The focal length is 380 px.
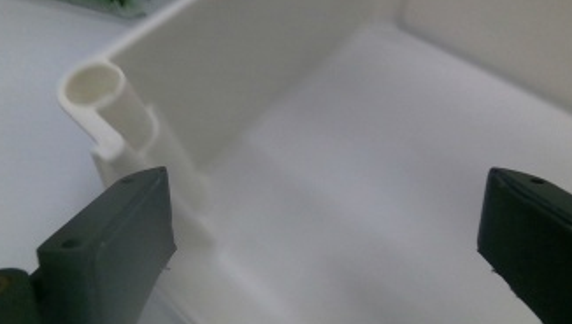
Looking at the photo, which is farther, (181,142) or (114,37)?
(114,37)

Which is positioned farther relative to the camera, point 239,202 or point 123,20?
point 123,20

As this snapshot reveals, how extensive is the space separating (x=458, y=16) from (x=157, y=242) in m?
0.201

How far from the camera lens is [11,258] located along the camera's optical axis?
0.172 metres

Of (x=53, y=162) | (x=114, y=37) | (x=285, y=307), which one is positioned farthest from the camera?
(x=114, y=37)

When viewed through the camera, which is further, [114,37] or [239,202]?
[114,37]

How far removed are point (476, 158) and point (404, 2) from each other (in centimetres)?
10.2

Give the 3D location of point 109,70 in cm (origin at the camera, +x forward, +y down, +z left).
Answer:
(11.2, -2.7, 5.2)

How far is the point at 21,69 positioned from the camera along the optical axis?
229 mm

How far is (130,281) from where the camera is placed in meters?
0.074

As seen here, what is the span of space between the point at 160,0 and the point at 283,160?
14.8 centimetres

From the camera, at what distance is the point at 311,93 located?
209 mm

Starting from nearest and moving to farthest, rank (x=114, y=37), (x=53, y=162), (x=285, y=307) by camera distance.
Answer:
(x=285, y=307), (x=53, y=162), (x=114, y=37)

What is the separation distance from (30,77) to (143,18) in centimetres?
7.6

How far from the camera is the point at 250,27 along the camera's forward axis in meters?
0.156

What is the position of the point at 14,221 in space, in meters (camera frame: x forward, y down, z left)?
(0.181, 0.028, 0.128)

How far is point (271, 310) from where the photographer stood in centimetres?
15.5

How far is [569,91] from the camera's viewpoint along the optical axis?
0.640 ft

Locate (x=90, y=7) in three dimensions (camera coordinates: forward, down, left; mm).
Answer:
(250, -101, 128)

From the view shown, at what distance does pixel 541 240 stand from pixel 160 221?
82mm

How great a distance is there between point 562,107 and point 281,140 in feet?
0.486

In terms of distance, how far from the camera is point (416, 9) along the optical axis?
221 millimetres

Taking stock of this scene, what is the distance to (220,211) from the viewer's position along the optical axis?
17.6cm
